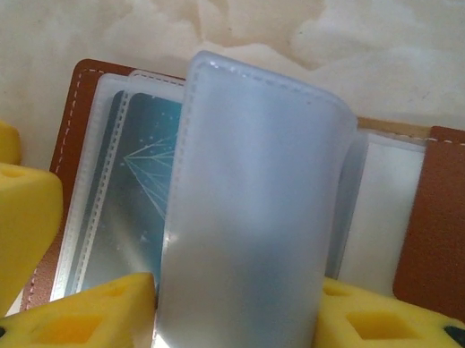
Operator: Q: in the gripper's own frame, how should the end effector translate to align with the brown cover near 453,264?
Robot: 2.3in to the right / 0.4in up
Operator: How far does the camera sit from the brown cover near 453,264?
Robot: 3.5in
